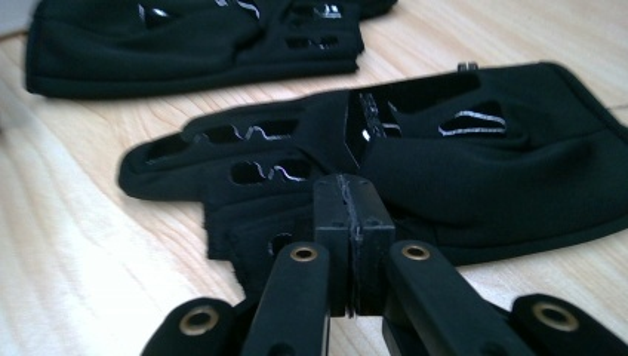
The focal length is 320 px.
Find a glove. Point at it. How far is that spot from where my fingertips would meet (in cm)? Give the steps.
Where the fingertips would meet: pixel (338, 202), depth: about 11.2 cm
Glove: pixel (119, 48), depth: about 17.2 cm
Ahead = object depth - fingertip depth = 17.2 - 11.2 = 6.0 cm
Right of the fingertips: about -11.3 cm
Down from the fingertips: about -7.9 cm
Total distance = sqrt(ahead^2 + right^2 + down^2) = sqrt(6.0^2 + (-11.3)^2 + (-7.9)^2) = 15.0 cm
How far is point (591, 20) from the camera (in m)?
0.21
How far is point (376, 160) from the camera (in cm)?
13.0
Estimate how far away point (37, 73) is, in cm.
16.2
